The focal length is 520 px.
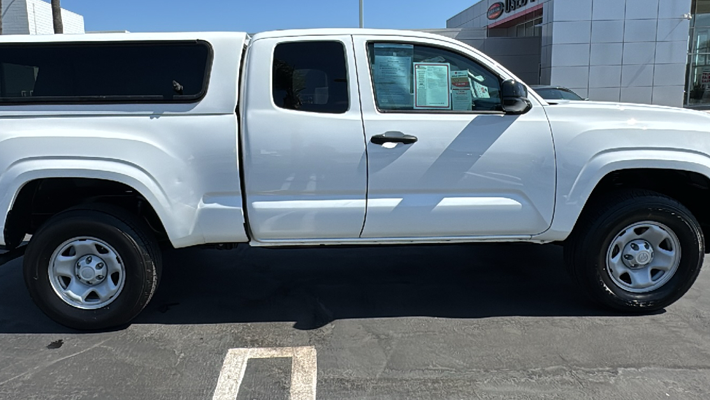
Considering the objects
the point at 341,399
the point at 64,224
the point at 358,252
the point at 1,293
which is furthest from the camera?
the point at 358,252

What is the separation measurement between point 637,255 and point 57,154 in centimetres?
394

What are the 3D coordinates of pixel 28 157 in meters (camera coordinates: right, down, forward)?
(-2.07, -0.27, 3.13)

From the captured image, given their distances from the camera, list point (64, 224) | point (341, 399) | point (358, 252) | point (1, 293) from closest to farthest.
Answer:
point (341, 399)
point (64, 224)
point (1, 293)
point (358, 252)

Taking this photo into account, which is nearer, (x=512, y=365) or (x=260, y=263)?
(x=512, y=365)

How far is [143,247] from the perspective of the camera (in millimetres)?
3387

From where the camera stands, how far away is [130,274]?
3.39m

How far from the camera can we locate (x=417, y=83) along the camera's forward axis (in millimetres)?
3528

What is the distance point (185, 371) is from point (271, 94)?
178cm

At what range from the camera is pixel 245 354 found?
3201 mm

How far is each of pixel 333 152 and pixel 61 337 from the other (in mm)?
2199

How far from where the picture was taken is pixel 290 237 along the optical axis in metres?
3.52

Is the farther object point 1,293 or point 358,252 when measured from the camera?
point 358,252

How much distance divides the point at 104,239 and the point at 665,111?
392 centimetres

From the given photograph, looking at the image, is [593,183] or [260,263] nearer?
[593,183]

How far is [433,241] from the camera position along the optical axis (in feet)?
12.1

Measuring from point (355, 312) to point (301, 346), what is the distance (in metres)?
0.63

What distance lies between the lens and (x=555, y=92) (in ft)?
48.0

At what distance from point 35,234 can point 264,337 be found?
5.55ft

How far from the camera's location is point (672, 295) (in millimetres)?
3855

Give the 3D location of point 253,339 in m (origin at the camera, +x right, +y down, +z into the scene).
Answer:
(-0.67, 0.90, 3.40)

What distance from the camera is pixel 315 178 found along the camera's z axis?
3394 millimetres

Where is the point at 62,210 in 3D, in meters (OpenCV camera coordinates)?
(-2.13, 0.07, 3.65)
